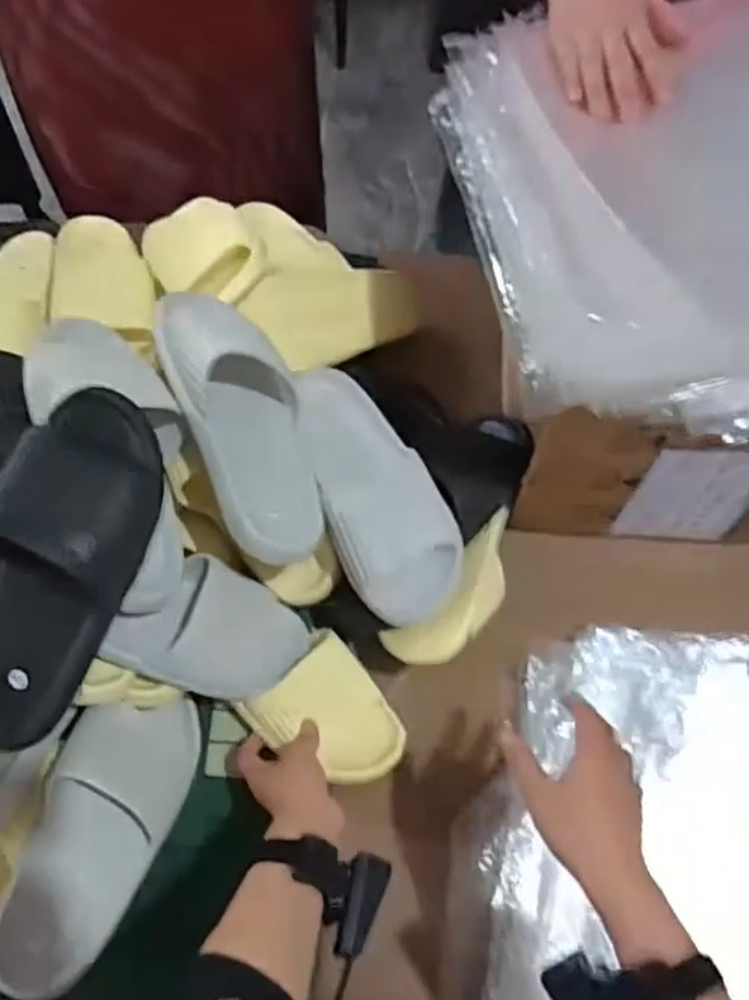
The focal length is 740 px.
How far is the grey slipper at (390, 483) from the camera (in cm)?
68.1
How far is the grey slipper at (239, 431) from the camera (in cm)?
65.0
